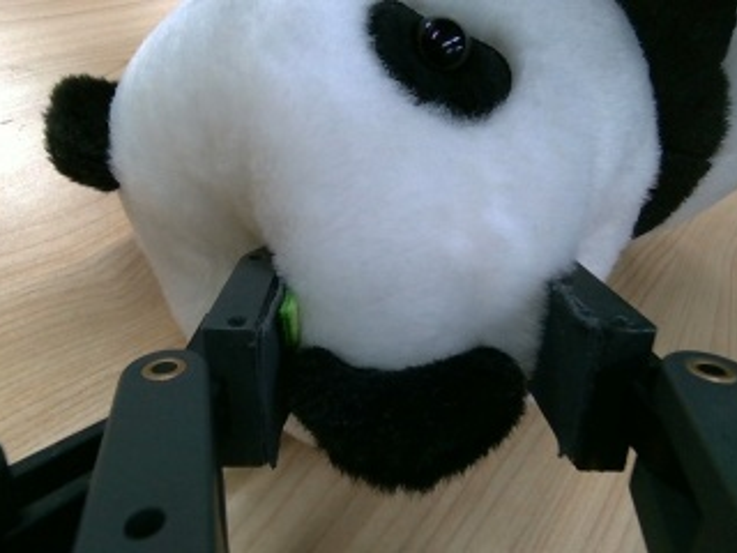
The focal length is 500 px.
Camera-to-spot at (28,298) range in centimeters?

14.3 centimetres.

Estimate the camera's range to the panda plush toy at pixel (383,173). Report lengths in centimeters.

8.1 centimetres.

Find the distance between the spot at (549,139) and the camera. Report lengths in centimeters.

8.7 centimetres.

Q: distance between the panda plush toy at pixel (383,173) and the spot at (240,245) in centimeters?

3.5 centimetres.

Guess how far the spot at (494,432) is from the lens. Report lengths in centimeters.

7.9 centimetres.

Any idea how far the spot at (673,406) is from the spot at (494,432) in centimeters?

2.6 centimetres.

